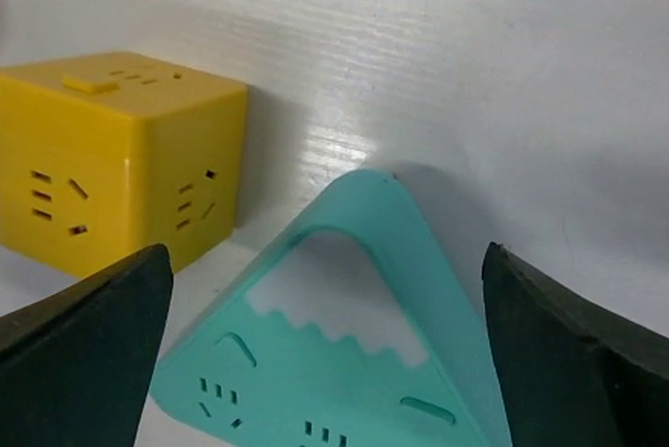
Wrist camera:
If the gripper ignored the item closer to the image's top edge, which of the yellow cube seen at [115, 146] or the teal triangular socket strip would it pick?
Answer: The teal triangular socket strip
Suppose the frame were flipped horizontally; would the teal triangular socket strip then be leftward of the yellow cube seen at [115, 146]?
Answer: Yes
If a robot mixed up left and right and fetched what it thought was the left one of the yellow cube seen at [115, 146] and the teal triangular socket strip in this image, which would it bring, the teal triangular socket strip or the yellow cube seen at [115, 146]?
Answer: The teal triangular socket strip
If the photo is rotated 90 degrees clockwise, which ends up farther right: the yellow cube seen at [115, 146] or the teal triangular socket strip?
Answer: The yellow cube
